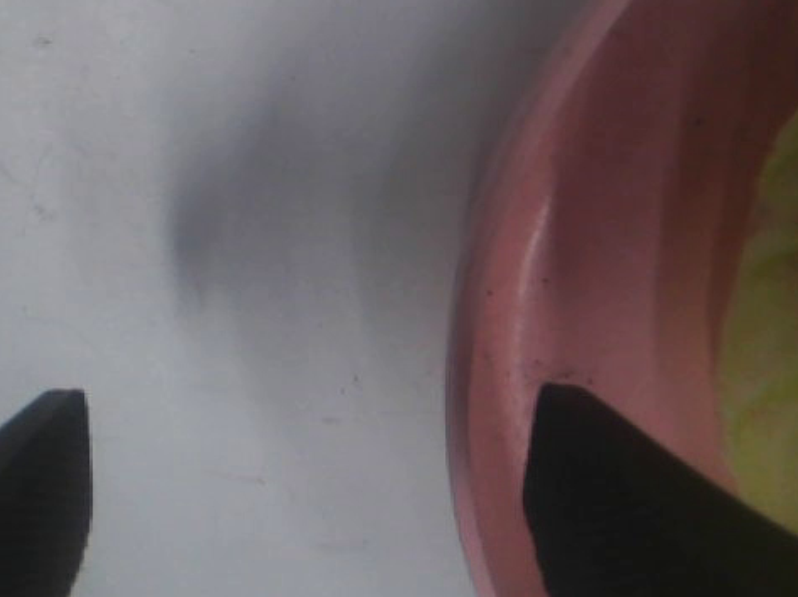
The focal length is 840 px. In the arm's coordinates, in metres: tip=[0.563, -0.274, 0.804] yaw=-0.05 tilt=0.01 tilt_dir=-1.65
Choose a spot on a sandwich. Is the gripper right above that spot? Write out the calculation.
Sandwich: pixel (790, 295)
Going straight down, the gripper lands at: (304, 287)
Error right in the picture: about 0.077 m
Error up in the picture: about 0.015 m
Picture right, in the arm's axes = (cos(yaw), sin(yaw)) = (cos(-0.05), sin(-0.05)) = (0.999, -0.050)
Picture up, in the arm's axes = (-sin(yaw), cos(yaw)) = (0.050, 0.999)
Move = error right * picture right + error up * picture up = 0.077 * (0.999, -0.050) + 0.015 * (0.050, 0.999) = (0.078, 0.011) m
Target = tip + move = (0.563, -0.274) + (0.078, 0.011) = (0.641, -0.263) m
Length of the move = sqrt(0.078^2 + 0.011^2) = 0.079 m
Lined up (within 0.02 m)? 0.079 >= 0.02, so no
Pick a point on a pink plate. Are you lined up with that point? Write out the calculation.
Pink plate: pixel (512, 282)
Going straight down, the gripper lands at: (304, 287)
Error right in the picture: about 0.039 m
Error up in the picture: about 0.007 m
Picture right, in the arm's axes = (cos(yaw), sin(yaw)) = (cos(-0.05), sin(-0.05)) = (0.999, -0.050)
Picture up, in the arm's axes = (-sin(yaw), cos(yaw)) = (0.050, 0.999)
Move = error right * picture right + error up * picture up = 0.039 * (0.999, -0.050) + 0.007 * (0.050, 0.999) = (0.039, 0.005) m
Target = tip + move = (0.563, -0.274) + (0.039, 0.005) = (0.602, -0.269) m
Length of the move = sqrt(0.039^2 + 0.005^2) = 0.039 m
Lined up (within 0.02 m)? 0.039 >= 0.02, so no
